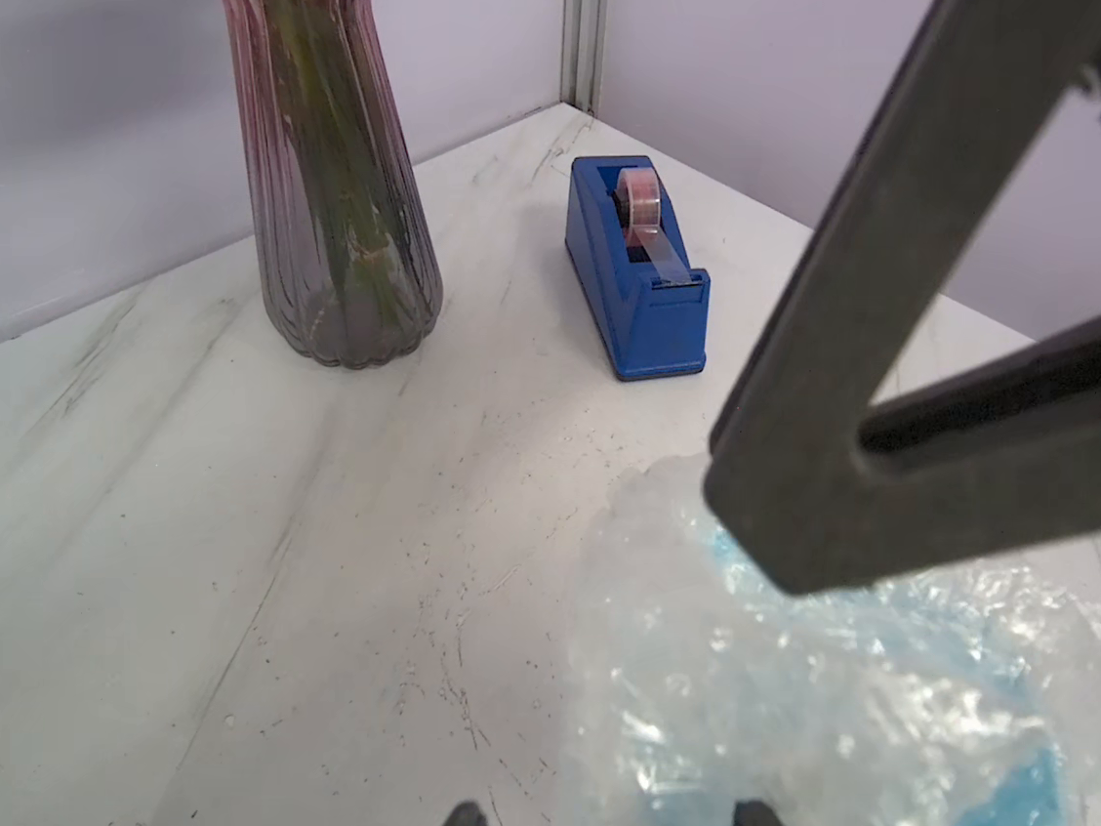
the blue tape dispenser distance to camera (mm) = 384
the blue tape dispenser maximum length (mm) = 158
